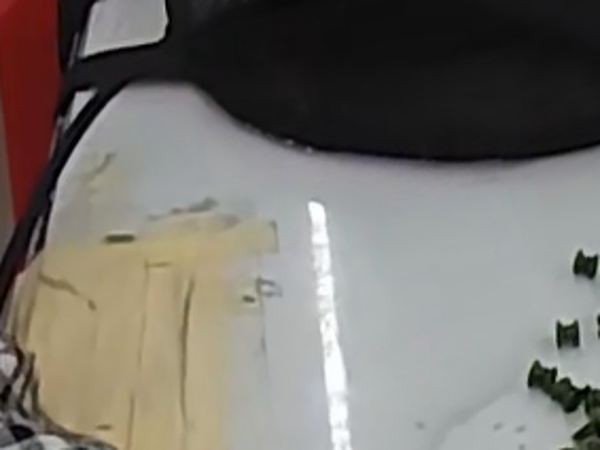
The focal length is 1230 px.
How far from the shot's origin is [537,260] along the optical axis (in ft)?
1.23

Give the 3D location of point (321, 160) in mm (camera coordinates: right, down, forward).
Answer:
(8, -22, 427)

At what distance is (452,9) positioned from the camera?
421 millimetres

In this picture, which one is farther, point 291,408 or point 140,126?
point 140,126

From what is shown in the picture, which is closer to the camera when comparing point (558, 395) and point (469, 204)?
point (558, 395)

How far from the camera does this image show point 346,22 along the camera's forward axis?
0.43 metres

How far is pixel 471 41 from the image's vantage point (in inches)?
16.90

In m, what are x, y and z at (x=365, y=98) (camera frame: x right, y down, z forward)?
(0.024, -0.046, 0.445)

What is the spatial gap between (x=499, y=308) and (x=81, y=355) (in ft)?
0.40

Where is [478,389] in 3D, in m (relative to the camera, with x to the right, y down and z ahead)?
(0.049, 0.045, 0.337)

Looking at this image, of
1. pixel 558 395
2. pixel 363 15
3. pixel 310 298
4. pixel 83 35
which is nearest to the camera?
pixel 558 395

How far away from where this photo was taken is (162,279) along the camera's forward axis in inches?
15.34

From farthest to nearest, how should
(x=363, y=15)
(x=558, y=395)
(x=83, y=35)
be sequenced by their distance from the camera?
(x=83, y=35) > (x=363, y=15) > (x=558, y=395)

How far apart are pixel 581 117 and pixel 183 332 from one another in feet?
0.52

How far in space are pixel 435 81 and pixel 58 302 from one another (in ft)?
0.49

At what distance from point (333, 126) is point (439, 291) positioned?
10.7 centimetres

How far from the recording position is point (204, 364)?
1.168ft

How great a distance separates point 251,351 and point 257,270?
0.04m

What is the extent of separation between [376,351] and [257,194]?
8.9 centimetres

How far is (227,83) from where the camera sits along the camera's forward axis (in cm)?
46.6

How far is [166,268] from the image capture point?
39.3cm

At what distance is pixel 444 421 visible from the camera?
0.33 meters

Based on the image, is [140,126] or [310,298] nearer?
[310,298]
